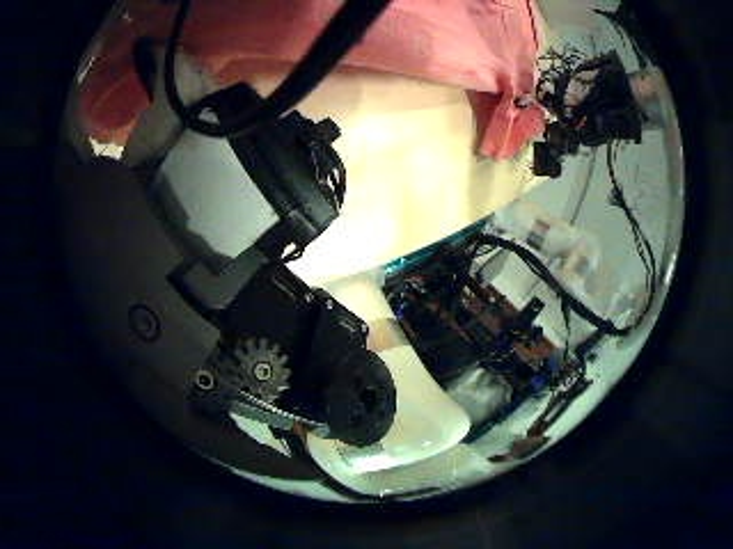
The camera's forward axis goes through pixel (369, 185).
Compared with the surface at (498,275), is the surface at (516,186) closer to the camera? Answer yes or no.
yes

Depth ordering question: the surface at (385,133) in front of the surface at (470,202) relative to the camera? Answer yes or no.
yes

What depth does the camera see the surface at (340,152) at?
16.9 cm

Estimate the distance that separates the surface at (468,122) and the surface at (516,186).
27.1 cm

